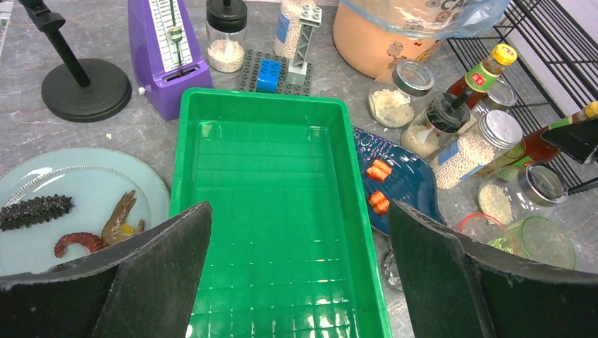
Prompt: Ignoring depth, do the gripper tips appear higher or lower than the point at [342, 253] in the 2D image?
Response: Higher.

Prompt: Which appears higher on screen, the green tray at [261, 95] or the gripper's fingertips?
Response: The green tray at [261, 95].

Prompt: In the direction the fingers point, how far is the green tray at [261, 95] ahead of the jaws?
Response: 30 cm.

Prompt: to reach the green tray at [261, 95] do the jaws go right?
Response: no

